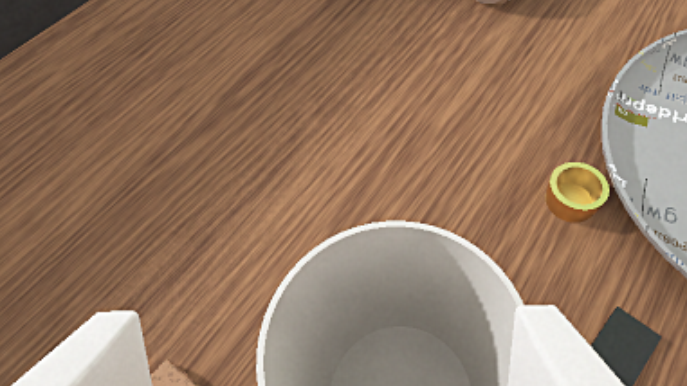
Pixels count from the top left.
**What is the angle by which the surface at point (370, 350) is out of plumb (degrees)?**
~90 deg

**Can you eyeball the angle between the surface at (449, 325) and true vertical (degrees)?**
~6 deg

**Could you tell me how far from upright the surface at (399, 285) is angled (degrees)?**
~3 deg

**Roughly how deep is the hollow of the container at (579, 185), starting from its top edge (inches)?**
~0.6 in

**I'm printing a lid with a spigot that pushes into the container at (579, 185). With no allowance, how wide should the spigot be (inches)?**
~1.0 in

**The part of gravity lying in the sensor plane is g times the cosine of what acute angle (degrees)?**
~57 deg

